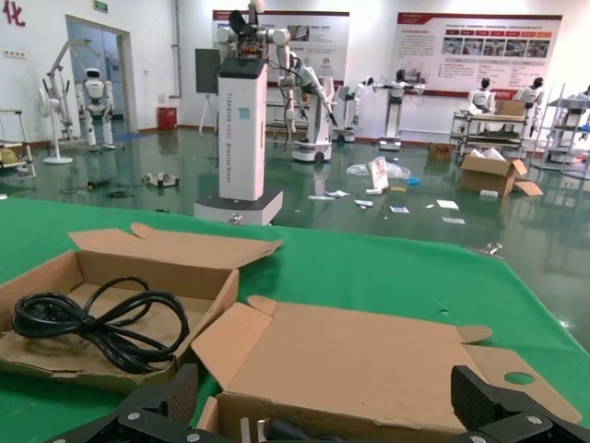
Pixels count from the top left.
- Which lies at the greater depth: the surface at 498,346 or the surface at 458,150? Tell me briefly.
- The surface at 458,150, I'd say.
- Does the gap between the lens and the surface at 143,239 exceed 0.5 meters? Yes or no?
- Yes
- how far is it the surface at 54,137 to the surface at 458,150
Tell me briefly.
- It comes to 6.15 meters.
- the surface at 54,137 or the surface at 189,258 nearer to camera
Tell me briefly.
- That's the surface at 189,258.
- How far apart are the surface at 189,258 and the surface at 498,346 in real space, point to point? Tell me briefly.
- Somewhere around 0.43 meters.
- How far off is the surface at 442,37 from the surface at 566,67? Tell me briefly.
- ~2.08 meters
- How far into the scene is the surface at 442,37, counting from the camera? Tell me briefly.
- It's roughly 6.18 meters from the lens.
